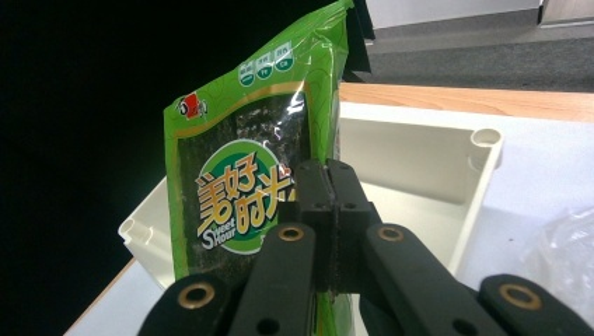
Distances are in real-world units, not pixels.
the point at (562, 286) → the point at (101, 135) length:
45 inches.
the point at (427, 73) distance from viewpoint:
55 inches.
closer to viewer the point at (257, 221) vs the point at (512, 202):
The point at (257, 221).
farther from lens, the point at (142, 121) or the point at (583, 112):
The point at (142, 121).
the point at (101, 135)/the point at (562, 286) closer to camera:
The point at (562, 286).
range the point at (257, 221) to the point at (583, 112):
13 inches.
